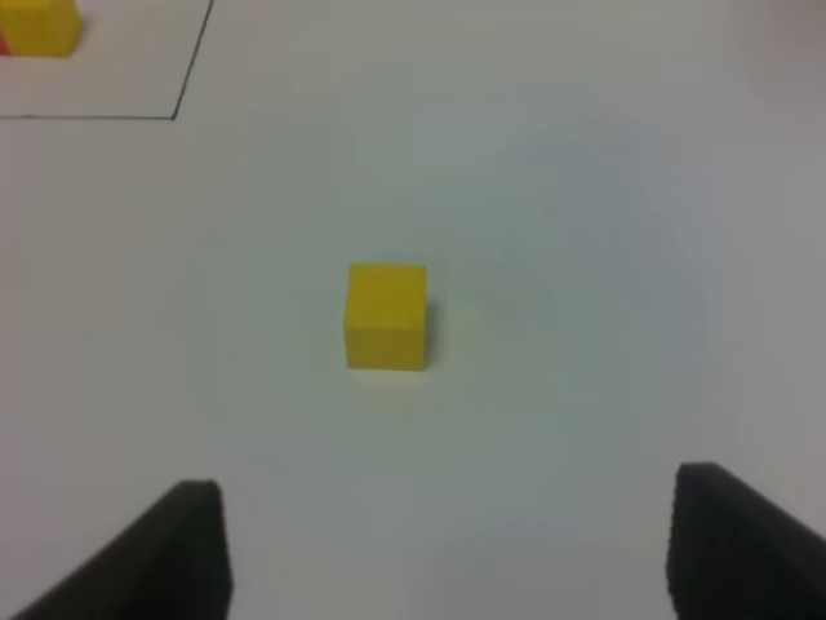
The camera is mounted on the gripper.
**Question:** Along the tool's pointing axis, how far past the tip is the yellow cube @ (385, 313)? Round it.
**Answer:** approx. 25 centimetres

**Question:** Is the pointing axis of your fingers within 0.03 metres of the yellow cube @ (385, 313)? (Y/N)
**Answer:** N

